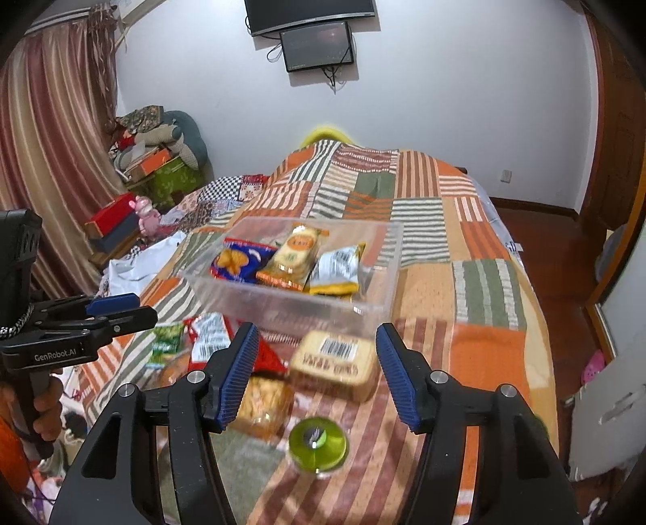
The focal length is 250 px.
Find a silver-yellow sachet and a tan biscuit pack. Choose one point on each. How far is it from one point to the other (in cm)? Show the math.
Silver-yellow sachet: at (337, 269), depth ≈ 26.9 cm
Tan biscuit pack: at (295, 255), depth ≈ 27.8 cm
Difference across the image ≈ 4.9 cm
Depth difference = 27.8 - 26.9 = 0.9 cm
Total distance = √(difference across the image² + depth difference²) = √(4.9² + 0.9²) = 5.0 cm
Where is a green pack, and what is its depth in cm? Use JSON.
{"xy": [166, 343], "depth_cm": 26.9}
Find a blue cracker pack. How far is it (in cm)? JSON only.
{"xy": [238, 259], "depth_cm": 28.8}
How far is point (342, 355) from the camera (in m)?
0.216
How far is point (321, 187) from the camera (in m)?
0.610
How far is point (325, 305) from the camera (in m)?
0.222
